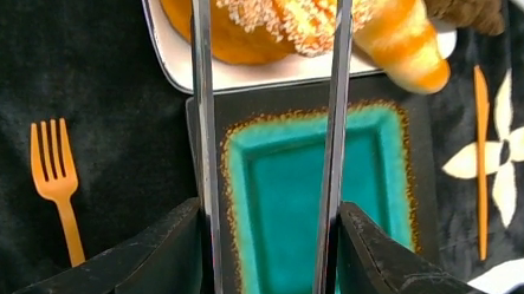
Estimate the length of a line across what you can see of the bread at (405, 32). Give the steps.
Real size: about 5.0 cm
Opposite edges: (376, 62), (426, 12)
Size in pixels = sqrt((426 - 376)^2 + (62 - 12)^2) = 71 px
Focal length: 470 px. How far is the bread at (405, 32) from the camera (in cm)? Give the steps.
Depth = focal length * real size / size in pixels = 470 * 5.0 / 71 = 33.1 cm
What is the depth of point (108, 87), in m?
0.27
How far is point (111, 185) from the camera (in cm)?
28.2
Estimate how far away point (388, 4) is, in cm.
31.5
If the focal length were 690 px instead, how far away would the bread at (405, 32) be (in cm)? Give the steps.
Depth = focal length * real size / size in pixels = 690 * 5.0 / 71 = 48.6 cm
